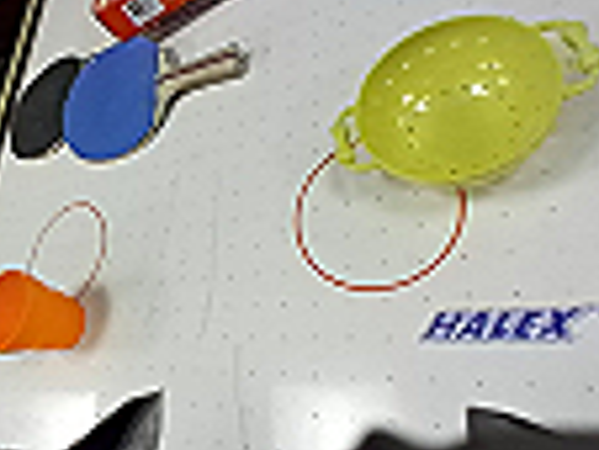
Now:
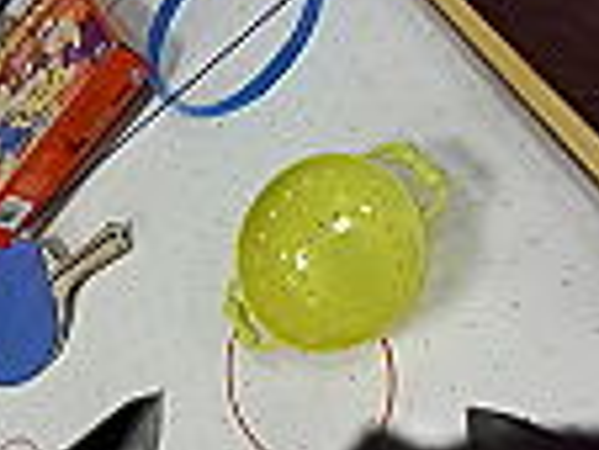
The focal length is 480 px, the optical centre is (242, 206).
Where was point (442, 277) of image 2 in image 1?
[541, 166]
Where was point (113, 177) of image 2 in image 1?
[248, 7]
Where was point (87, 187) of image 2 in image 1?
[217, 11]
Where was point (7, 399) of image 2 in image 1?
[83, 172]
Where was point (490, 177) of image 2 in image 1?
out of view
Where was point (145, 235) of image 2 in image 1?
[262, 65]
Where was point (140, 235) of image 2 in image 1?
[257, 64]
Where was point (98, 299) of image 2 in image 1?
[195, 110]
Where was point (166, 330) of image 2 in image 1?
[254, 149]
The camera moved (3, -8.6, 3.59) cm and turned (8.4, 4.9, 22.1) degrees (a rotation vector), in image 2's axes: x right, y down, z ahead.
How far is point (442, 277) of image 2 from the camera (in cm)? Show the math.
Same point in image 1: (541, 166)
Lens distortion: small
Corrected for the turn = (541, 166) rotated by (-8.4, -4.9, -22.1) degrees = (462, 140)
Disparity in y = 140 - 277 = -137 px
Pixels from centre = 140 - 206 = -66 px
Depth = (focal length * move down - pixels from centre * move ahead) / disparity = (480 * (-8.6) - (-66) * 3.59) / (-137) = (-4128 - (-236.94)) / (-137) = -3891.06 / (-137) = 28.4 cm
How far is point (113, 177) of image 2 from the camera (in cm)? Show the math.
Same point in image 1: (248, 7)
Lens distortion: small
Corrected for the turn = (248, 7) rotated by (-8.4, -4.9, -22.1) degrees = (149, 102)
Disparity in y = 102 - 177 = -75 px
Pixels from centre = 102 - 206 = -104 px
Depth = (focal length * move down - pixels from centre * move ahead) / disparity = (480 * (-8.6) - (-104) * 3.59) / (-75) = (-4128 - (-373.36)) / (-75) = -3754.64 / (-75) = 50.1 cm
